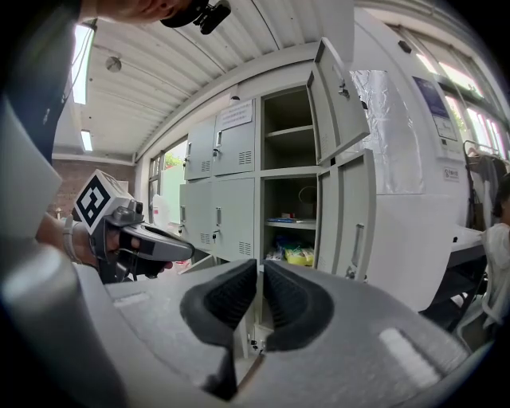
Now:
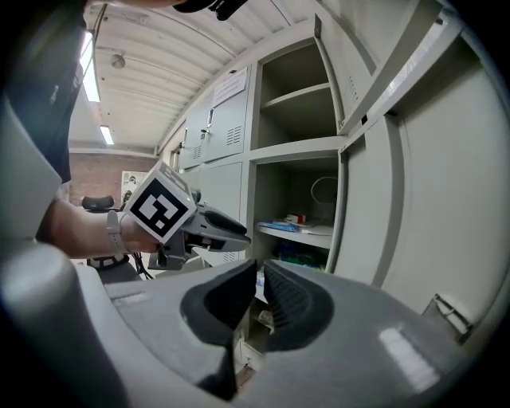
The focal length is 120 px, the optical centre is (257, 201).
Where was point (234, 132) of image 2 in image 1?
[245, 155]
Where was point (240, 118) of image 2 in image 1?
[249, 144]
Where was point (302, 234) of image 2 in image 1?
[297, 223]
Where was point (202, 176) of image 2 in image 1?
[214, 187]
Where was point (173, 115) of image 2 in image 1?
[156, 123]
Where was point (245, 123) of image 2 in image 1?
[255, 149]
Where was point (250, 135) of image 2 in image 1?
[259, 158]
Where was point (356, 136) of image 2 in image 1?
[326, 170]
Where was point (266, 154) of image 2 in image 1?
[271, 173]
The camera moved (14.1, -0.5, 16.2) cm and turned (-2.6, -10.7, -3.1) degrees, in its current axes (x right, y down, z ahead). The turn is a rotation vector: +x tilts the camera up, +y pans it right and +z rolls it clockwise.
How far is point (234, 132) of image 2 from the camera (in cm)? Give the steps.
In image 1: (245, 155)
Lens distortion: too large to triangulate
Estimated depth ≈ 39.2 cm
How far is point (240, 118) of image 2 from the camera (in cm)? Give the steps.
In image 1: (249, 144)
Lens distortion: too large to triangulate
Estimated depth ≈ 37.7 cm
